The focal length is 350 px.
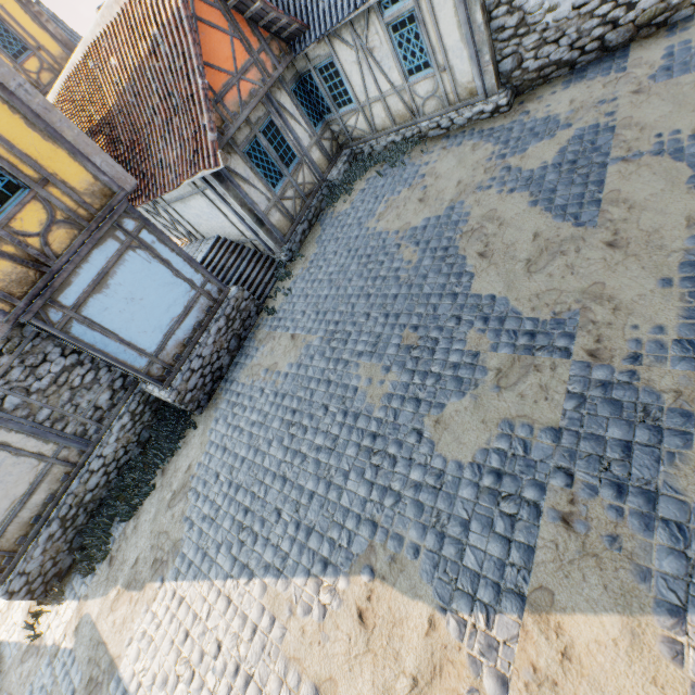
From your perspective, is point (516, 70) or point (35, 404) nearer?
point (35, 404)

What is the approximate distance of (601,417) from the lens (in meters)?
4.32

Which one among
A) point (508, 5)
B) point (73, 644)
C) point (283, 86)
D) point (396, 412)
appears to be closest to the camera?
point (396, 412)

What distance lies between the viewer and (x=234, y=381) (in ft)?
28.7

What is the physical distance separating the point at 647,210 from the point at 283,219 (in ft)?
27.2

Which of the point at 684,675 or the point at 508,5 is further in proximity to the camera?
the point at 508,5

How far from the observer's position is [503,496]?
4.41 metres

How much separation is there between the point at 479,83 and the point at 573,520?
9654mm

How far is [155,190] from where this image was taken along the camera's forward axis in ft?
29.9

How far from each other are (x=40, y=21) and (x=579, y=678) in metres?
24.7

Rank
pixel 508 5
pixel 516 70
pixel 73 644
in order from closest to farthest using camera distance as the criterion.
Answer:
pixel 73 644 → pixel 508 5 → pixel 516 70

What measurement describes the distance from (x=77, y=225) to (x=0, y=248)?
126 centimetres

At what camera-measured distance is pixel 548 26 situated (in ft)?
25.1

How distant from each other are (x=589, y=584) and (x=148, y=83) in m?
11.9

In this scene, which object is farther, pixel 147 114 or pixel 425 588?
pixel 147 114

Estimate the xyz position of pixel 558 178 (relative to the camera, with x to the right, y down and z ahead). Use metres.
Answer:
(4.08, -3.26, 6.71)

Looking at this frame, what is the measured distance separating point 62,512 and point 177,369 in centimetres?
413

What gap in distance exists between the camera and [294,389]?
7457 mm

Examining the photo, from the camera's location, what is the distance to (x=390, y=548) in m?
4.79

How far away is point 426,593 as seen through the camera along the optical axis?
4.30 metres

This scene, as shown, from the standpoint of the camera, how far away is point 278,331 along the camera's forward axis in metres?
8.90

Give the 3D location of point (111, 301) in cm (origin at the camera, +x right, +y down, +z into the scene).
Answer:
(-493, -96, 725)

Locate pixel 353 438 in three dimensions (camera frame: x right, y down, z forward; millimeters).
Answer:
(104, 1576, 6039)
